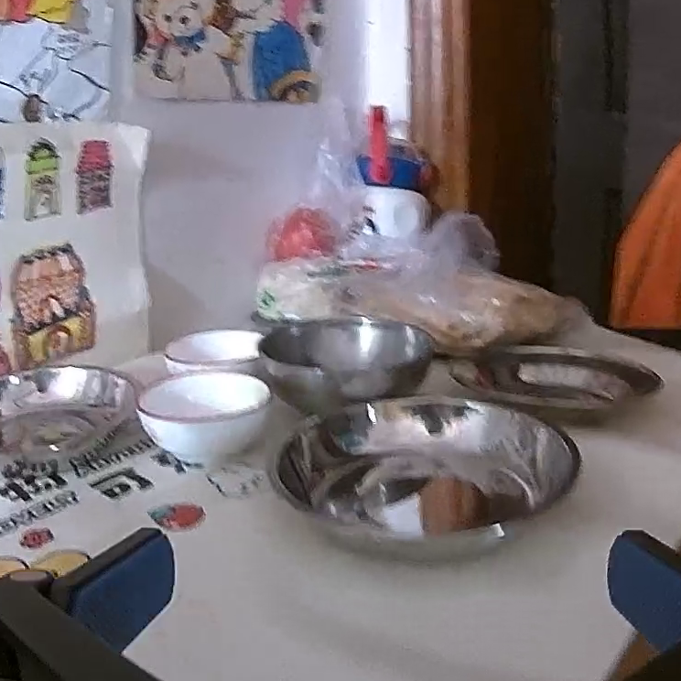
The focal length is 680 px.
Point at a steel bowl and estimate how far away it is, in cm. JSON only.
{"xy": [420, 477], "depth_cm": 38.2}
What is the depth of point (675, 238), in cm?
96.4
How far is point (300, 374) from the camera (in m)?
0.442
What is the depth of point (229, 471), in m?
0.408
